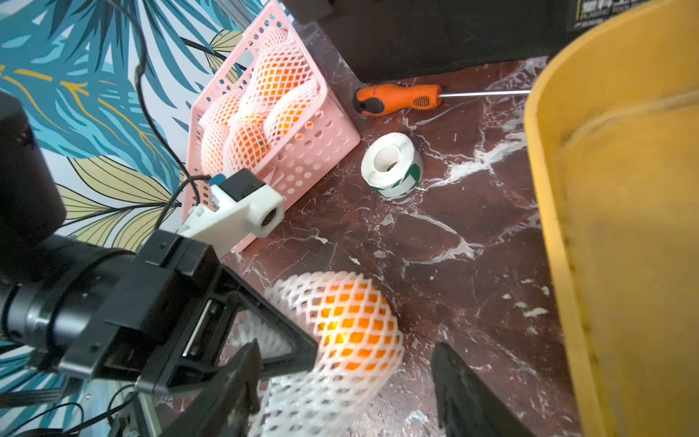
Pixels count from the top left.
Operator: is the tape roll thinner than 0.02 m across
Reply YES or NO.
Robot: NO
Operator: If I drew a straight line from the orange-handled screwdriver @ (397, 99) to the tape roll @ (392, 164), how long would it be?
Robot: 0.073 m
